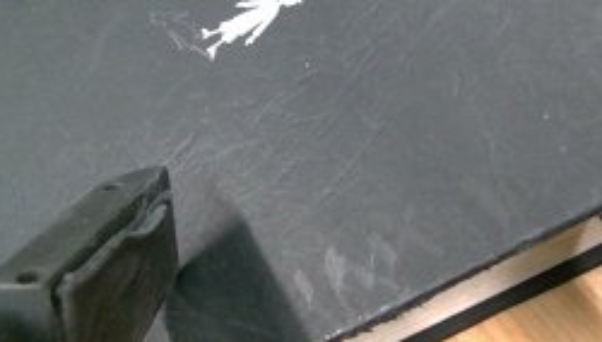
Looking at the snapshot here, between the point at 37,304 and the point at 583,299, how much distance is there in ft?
0.339

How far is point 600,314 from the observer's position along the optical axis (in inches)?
4.21

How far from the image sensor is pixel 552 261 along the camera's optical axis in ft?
0.376

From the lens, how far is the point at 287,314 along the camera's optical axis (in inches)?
3.57

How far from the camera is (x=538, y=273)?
115mm

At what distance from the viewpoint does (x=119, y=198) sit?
0.084m

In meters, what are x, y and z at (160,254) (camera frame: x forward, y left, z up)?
(0.088, 0.023, -0.013)

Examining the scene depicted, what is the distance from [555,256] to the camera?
0.376 feet

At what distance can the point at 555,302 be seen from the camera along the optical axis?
0.111m

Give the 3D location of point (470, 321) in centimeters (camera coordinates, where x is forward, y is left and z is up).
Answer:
(11.6, -3.8, -3.4)

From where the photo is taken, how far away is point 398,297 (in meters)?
0.087

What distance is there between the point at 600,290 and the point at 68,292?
4.06 inches

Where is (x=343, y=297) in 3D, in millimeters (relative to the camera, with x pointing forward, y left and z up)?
(88, -7, -21)

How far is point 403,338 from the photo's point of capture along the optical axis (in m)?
0.120
